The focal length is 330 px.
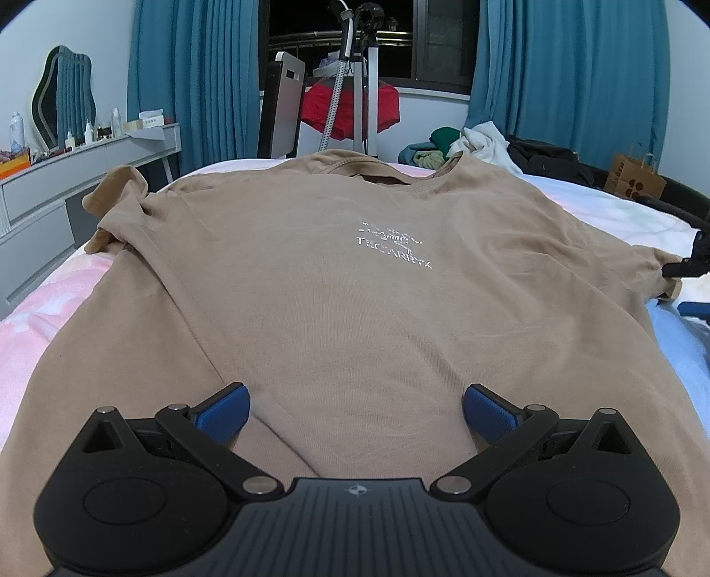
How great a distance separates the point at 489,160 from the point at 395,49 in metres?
1.11

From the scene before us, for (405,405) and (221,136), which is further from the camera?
(221,136)

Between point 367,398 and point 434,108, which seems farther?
point 434,108

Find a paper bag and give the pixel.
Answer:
[635, 182]

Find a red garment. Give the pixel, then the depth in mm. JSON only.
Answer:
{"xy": [347, 112], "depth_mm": 1093}

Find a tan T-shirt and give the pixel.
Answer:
(337, 284)

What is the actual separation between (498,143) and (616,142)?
0.99 meters

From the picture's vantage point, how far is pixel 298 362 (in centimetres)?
14.1

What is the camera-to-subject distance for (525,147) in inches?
42.49

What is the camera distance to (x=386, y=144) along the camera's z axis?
149.7cm

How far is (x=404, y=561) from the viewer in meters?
0.04

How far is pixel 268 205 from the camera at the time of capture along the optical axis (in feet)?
0.93

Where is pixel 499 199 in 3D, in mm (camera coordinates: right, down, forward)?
(155, -118, 318)

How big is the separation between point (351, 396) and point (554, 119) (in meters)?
1.86

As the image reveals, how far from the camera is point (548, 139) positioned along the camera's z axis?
134.9cm

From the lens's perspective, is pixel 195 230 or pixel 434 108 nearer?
pixel 195 230

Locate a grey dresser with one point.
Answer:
[67,187]

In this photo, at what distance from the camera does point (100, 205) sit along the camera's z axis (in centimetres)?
30.3

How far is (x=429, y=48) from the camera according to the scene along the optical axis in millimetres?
1308

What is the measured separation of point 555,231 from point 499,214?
0.204ft

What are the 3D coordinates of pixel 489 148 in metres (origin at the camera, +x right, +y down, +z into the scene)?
(0.498, -0.596, 1.054)
